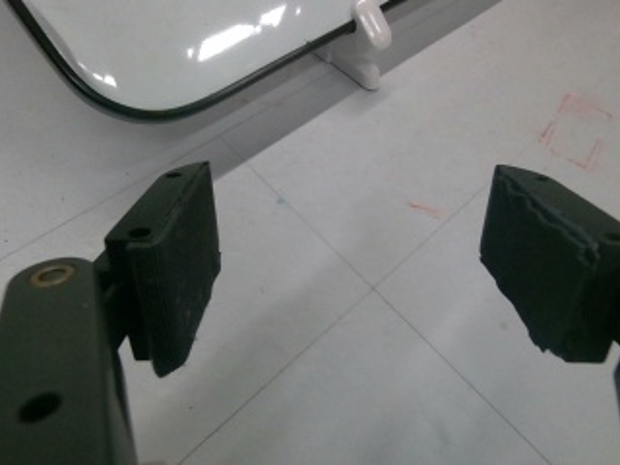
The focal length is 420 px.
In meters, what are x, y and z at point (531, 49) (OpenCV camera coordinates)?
(0.122, -0.101, 0.225)

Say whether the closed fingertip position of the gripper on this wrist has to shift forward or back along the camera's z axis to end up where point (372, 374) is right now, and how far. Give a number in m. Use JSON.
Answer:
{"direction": "forward", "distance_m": 0.027}

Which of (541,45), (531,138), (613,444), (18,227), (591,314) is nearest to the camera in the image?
(591,314)

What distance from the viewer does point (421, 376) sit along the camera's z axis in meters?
0.135

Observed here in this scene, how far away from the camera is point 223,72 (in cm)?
15.1

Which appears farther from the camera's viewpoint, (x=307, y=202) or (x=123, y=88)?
(x=307, y=202)

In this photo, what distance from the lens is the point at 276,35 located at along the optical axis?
16.0cm

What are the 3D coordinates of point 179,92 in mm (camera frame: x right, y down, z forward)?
(-44, -48, 145)

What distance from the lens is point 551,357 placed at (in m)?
0.140

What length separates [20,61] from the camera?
0.654 feet

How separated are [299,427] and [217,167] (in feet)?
0.338

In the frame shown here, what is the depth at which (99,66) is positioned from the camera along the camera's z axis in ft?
0.436

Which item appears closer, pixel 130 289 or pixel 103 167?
pixel 130 289

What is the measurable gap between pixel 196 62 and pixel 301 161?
0.055 meters

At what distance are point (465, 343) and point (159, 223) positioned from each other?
0.109 m

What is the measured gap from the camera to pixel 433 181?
0.176 metres

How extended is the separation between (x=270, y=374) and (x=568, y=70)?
0.713 feet

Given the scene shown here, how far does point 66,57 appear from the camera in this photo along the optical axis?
0.129 metres

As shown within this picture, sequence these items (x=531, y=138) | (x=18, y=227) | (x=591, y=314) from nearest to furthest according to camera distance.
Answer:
(x=591, y=314) → (x=18, y=227) → (x=531, y=138)

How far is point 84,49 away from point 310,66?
108 mm

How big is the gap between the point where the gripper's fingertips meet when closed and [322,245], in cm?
5.1

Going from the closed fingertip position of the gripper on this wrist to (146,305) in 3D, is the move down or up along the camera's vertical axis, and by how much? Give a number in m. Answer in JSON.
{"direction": "down", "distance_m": 0.018}

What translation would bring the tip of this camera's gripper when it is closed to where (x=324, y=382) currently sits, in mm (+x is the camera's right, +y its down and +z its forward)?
(-4, 52, 25)

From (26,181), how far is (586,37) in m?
0.293

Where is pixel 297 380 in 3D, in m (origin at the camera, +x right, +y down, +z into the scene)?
(-0.004, 0.047, 0.132)

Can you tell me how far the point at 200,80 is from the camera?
0.484 ft
